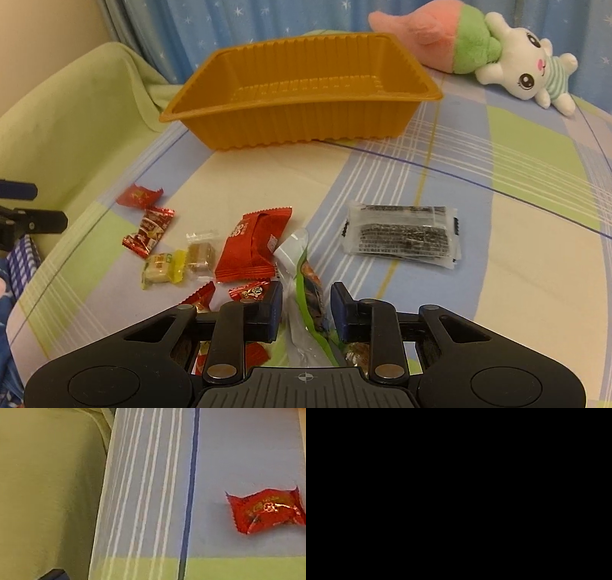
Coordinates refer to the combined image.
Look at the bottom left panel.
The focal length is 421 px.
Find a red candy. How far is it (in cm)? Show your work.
Location: (266, 510)
Endpoints: (264, 489), (271, 529)
Size in pixels = √((271 − 264)² + (529 − 489)²) = 41 px
Actual size ≈ 2.4 cm
Distance = focal length × actual size / size in pixels = 421 × 2.4 / 41 = 24.6 cm
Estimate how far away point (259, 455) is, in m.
0.287
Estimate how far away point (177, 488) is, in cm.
27.5
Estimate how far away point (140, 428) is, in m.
0.311
